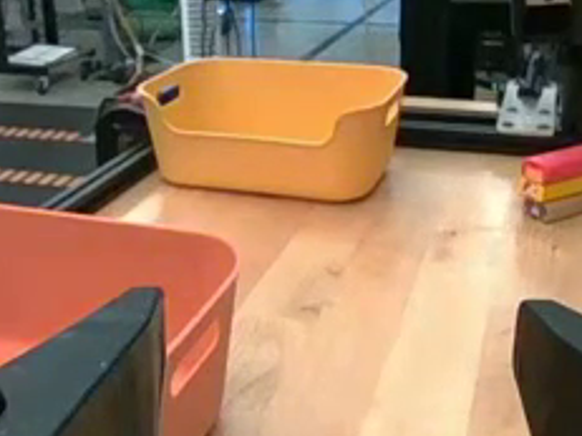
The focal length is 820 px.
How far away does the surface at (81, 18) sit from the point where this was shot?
~192.0 in
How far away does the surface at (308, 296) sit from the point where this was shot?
~19.5 in
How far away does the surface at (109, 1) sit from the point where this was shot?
~178.3 in
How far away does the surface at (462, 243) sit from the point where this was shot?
~22.1 in
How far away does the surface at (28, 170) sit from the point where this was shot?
~126.0 in
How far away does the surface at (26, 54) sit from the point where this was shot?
~175.9 in
